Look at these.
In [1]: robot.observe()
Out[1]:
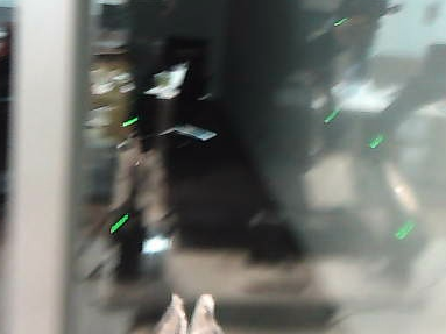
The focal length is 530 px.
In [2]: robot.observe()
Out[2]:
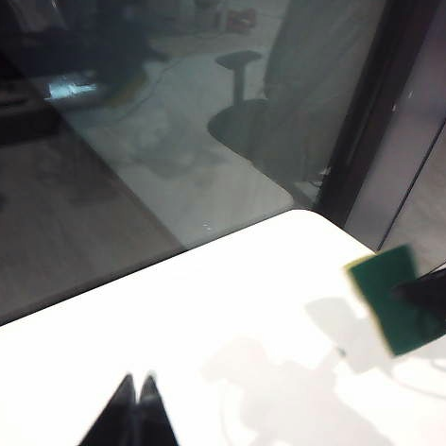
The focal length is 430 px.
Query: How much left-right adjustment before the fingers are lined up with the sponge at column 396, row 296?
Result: Estimate: 234 millimetres to the right.
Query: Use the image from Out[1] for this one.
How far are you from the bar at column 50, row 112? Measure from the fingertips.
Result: I'd put it at 317 millimetres.
